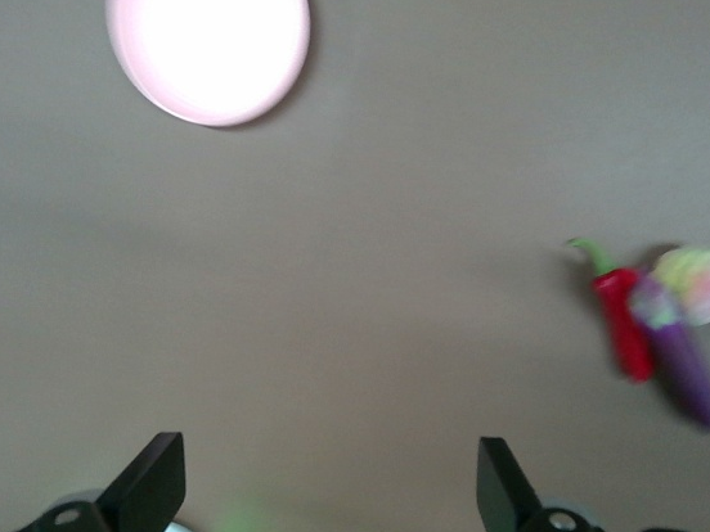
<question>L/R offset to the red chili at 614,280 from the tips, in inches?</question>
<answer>10.6 inches right</answer>
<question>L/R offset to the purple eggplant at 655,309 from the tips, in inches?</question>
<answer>11.4 inches right</answer>
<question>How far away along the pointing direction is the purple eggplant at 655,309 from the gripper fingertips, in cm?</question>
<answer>31.1 centimeters</answer>
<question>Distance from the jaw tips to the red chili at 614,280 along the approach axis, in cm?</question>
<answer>35.1 centimeters</answer>
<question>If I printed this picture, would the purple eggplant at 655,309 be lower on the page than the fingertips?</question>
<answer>no</answer>
